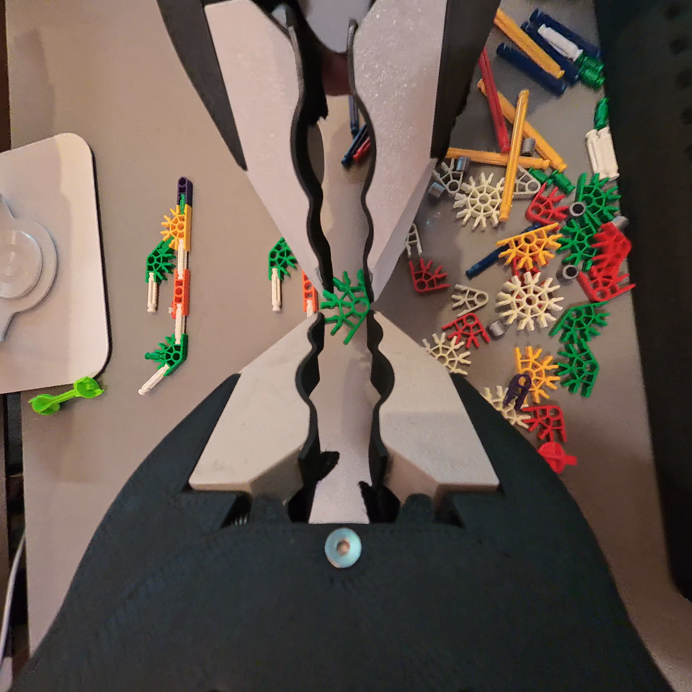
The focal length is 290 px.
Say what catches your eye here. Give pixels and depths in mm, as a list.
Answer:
- grey table [180,123]: 249 mm
- green fan-shaped connector [346,303]: 140 mm

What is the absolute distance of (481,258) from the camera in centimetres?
20.5

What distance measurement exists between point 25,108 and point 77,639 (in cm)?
44.8

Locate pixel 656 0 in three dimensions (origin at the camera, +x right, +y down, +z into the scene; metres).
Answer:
(0.185, -0.205, 0.173)

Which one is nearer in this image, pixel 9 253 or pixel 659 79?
pixel 659 79

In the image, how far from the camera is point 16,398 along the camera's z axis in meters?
0.275

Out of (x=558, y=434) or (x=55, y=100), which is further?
(x=55, y=100)

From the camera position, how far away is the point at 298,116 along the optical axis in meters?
0.095

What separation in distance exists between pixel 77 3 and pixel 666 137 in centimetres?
49.2

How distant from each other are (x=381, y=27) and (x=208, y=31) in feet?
0.167

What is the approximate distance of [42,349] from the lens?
0.262 metres

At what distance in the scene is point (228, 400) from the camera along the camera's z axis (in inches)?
3.30

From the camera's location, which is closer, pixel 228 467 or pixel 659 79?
pixel 228 467

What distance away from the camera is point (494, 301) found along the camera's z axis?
0.202 meters

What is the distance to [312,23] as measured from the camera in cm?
9.5

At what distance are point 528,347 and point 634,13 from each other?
0.695ft

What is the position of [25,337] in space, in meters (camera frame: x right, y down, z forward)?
(-0.293, -0.008, 0.265)

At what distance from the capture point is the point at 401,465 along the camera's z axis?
0.067 m
